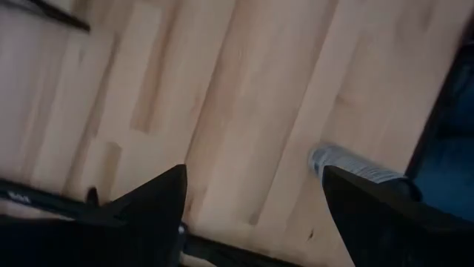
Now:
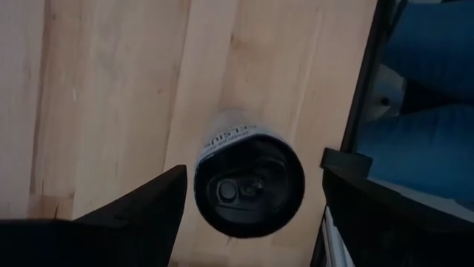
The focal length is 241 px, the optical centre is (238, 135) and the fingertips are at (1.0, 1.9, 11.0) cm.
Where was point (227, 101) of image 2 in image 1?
[326, 139]
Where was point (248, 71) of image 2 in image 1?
[343, 120]
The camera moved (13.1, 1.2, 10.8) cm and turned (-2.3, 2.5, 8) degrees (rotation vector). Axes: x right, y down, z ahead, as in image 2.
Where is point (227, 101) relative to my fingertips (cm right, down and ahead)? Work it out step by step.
In image 1: (326, 139)
Lens distortion: small
Without the rotation = (326, 139) rotated by (2.3, -2.5, -8) degrees = (313, 118)
Disparity in x = 313 - 227 = 86 px
Pixels from centre = 313 - 238 = 75 px
Depth = (focal length · move right - pixels from centre · move ahead) / disparity = (241 · 13.1 - 75 · 10.8) / 86 = (3157.1 - 810) / 86 = 2347.1 / 86 = 27.3 cm
Right of the camera = (x - centre x) · depth / focal length = (227 - 238) · 27.3 / 241 = -1.2 cm
Down from the camera = (y - centre y) · depth / focal length = (101 - 135) · 27.3 / 241 = -3.9 cm
Offset = (right, down, depth) - fingertips = (-1.2, -3.9, 27.3) - (1.0, 1.9, 11.0) = (-2.2, -5.8, 16.3) cm
Would the fingertips close on that exact spot? no
